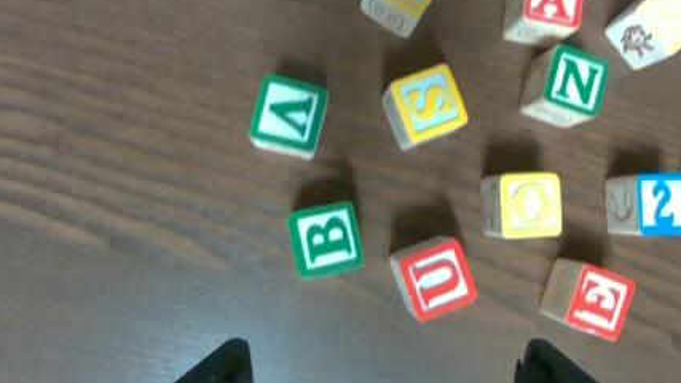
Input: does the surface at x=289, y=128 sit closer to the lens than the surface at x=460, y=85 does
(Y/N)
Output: Y
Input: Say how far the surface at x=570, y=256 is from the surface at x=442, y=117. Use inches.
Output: Close to 4 in.
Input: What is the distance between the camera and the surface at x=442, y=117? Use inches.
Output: It's about 9 in away.
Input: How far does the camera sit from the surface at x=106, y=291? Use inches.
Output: Somewhere near 10 in.
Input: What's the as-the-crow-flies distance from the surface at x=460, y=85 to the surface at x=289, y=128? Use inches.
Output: It comes to 4 in.
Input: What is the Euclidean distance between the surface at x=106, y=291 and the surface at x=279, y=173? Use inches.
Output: ~4 in
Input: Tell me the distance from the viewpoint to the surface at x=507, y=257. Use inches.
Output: It's roughly 11 in from the lens.
